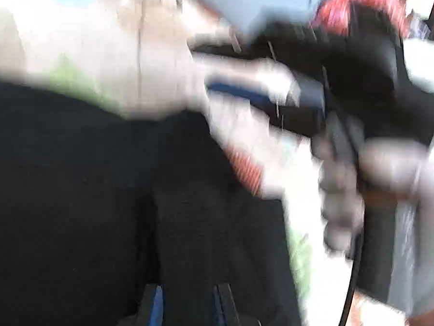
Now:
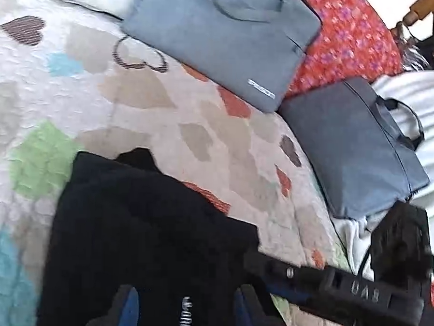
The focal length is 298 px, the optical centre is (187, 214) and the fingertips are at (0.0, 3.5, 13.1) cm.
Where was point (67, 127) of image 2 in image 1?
[89, 67]
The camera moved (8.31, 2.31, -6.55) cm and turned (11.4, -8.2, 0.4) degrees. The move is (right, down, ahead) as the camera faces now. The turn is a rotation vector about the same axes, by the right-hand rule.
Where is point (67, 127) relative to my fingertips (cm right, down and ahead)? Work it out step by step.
Match in image 1: (89, 67)
Lens distortion: significant, but it mostly cancels in the depth
Corrected for the turn = (89, 67) rotated by (-11.4, 8.2, -0.4) degrees = (139, 139)
Parallax in x = 139 - 67 = 72 px
Pixels from centre = 139 - 187 = -48 px
Depth = (focal length · move right - pixels from centre · move ahead) / parallax = (298 · 8.31 - (-48) · (-6.55)) / 72 = (2476.38 - 314.4) / 72 = 2161.98 / 72 = 30.0 cm
Right of the camera ≈ -13.2 cm
Down from the camera ≈ -9.5 cm
From the fingertips = (right, down, depth) - fingertips = (-13.2, -9.5, 30.0) - (0.0, 3.5, 13.1) = (-13.2, -13.0, 16.9) cm
Would closing now pinch that exact spot? no
